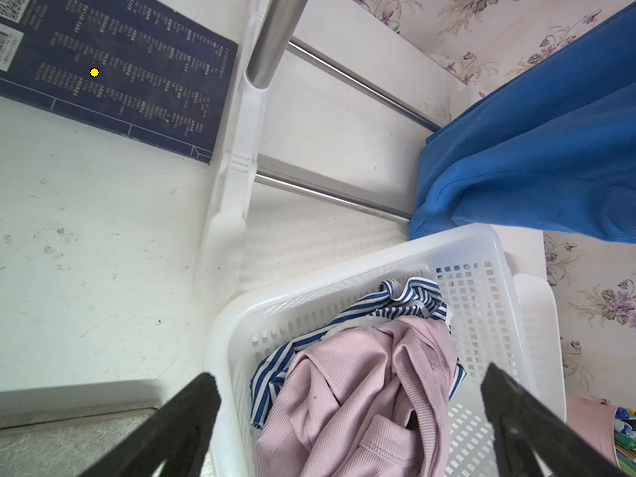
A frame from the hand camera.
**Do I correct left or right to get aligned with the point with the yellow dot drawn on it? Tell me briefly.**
Easy: left.

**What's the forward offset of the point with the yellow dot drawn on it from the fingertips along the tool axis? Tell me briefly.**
8.0 in.

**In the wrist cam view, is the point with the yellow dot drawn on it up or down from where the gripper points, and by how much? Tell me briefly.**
Go 3.8 in up.

